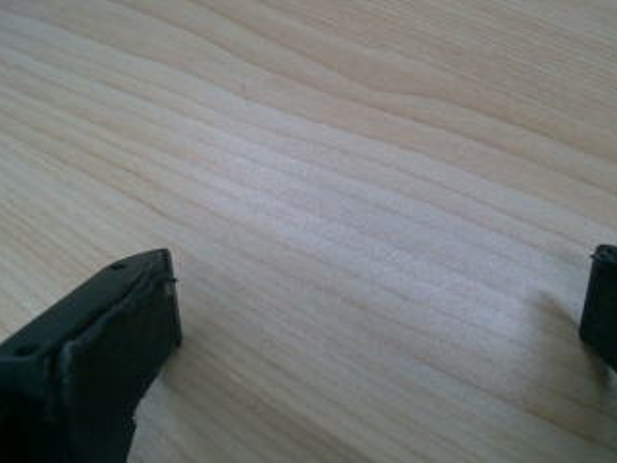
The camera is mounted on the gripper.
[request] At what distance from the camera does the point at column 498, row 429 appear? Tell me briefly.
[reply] 8.6 centimeters, roughly.
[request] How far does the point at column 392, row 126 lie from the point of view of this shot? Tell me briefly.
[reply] The camera is 12.3 centimeters from the point at column 392, row 126.
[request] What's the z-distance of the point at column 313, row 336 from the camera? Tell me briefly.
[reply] I'd estimate 9.8 centimeters.
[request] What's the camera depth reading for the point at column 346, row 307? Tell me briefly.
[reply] The point at column 346, row 307 sits about 10.0 centimeters away.
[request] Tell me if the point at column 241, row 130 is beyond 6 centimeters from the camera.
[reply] yes
